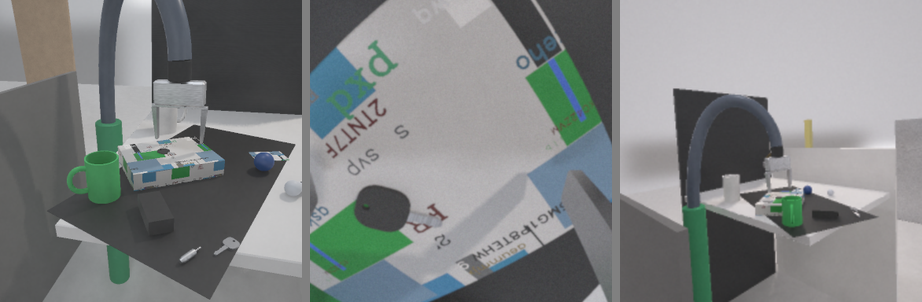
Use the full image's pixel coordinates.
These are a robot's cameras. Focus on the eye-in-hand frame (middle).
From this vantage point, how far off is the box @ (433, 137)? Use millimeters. around 125 mm
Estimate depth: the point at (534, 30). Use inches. around 4.2 in
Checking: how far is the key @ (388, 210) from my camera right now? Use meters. around 0.138 m
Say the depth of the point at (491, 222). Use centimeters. around 15.2 cm
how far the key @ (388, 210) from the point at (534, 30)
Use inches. around 4.2 in
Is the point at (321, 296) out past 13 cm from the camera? yes
